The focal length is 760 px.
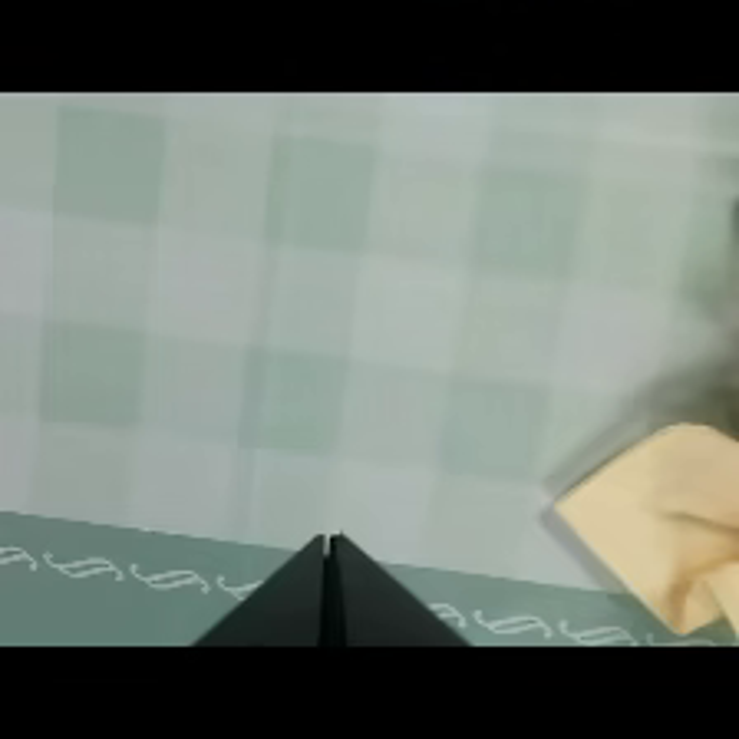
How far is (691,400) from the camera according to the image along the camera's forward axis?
303 millimetres

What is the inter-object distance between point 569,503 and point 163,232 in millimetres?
196

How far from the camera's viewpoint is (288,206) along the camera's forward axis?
294 millimetres

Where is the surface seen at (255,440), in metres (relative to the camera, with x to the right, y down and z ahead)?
(-0.027, 0.012, 0.310)

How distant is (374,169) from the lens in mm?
291

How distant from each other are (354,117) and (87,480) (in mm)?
180

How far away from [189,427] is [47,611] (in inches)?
3.97

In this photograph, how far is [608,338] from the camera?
300mm

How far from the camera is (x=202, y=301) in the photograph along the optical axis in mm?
301

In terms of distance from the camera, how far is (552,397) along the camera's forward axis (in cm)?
30.4

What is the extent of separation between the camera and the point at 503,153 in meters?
0.29

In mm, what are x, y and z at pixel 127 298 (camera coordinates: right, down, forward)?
(-77, -45, 301)

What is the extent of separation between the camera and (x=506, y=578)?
31.7 centimetres

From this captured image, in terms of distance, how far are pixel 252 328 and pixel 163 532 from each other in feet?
0.31

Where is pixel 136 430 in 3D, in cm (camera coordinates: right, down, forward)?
(-7.5, 0.8, 31.0)

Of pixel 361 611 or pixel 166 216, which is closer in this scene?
pixel 361 611

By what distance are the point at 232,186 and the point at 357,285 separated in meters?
0.06

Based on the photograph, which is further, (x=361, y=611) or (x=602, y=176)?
(x=602, y=176)

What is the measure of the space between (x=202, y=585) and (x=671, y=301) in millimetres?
221

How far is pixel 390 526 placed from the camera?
0.32 meters
